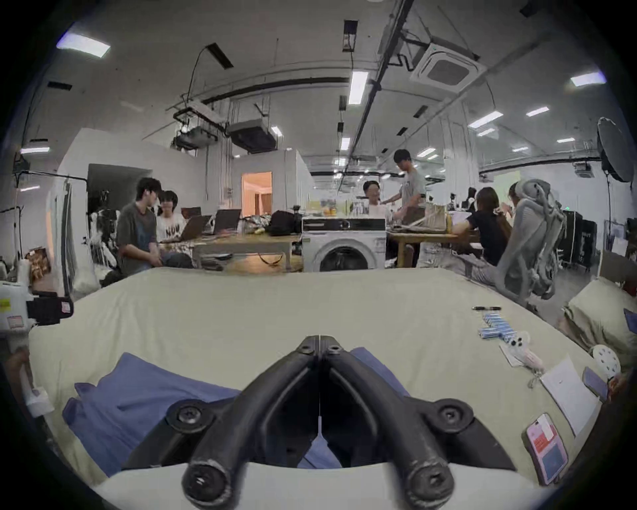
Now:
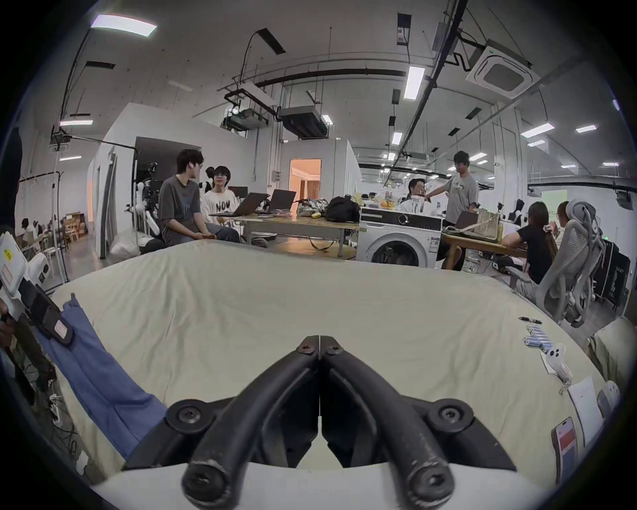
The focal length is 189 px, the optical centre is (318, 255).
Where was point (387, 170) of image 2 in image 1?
[340, 176]
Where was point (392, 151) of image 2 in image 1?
[343, 156]
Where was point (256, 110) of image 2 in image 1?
[205, 127]
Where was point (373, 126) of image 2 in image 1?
[322, 133]
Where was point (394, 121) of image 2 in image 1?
[342, 126]
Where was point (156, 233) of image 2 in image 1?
[114, 265]
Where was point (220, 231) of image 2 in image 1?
[171, 257]
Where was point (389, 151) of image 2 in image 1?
[340, 157]
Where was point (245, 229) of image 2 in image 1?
[194, 253]
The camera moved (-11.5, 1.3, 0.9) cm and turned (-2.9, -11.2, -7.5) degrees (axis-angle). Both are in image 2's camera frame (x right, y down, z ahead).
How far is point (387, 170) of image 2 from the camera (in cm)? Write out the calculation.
Same point in image 1: (340, 176)
Lens distortion: too large to triangulate
Depth by eye ≈ 713.7 cm
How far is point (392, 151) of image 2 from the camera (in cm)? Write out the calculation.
Same point in image 1: (343, 156)
Lens distortion: too large to triangulate
Depth by eye ≈ 691.5 cm
